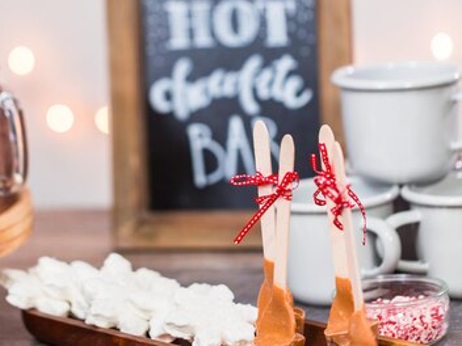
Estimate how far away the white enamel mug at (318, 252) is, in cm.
152.8
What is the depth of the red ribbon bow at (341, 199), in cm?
131.5
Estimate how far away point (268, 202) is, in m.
1.346
